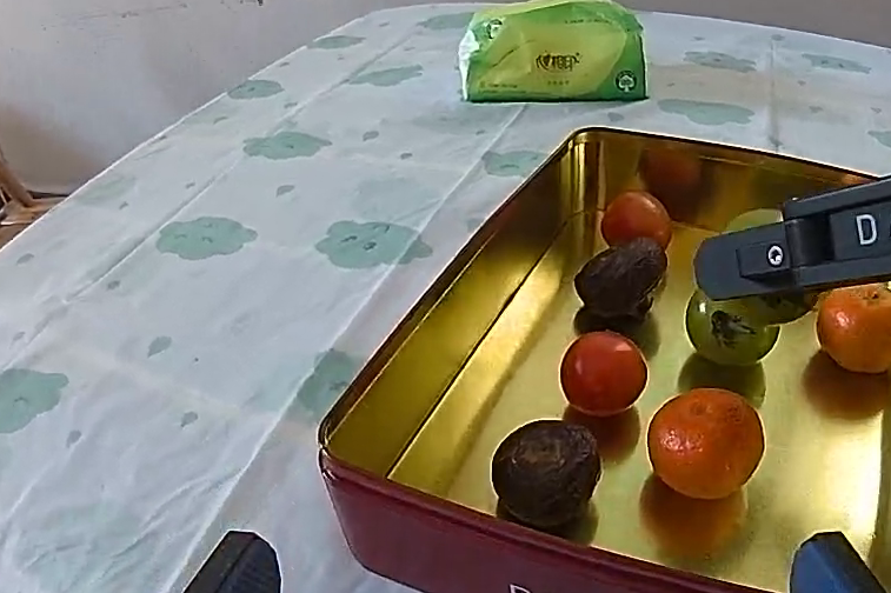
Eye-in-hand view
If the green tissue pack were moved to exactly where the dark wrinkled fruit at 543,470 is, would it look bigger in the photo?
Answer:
Yes.
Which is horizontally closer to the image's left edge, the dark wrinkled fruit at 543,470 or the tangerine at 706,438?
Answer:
The dark wrinkled fruit.
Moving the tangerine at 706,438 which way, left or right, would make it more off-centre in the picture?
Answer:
Right.
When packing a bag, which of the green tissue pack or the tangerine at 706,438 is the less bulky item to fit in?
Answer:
The tangerine.
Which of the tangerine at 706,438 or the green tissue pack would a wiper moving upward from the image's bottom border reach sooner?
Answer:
The tangerine.
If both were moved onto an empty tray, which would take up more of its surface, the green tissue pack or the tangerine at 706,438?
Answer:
The green tissue pack.
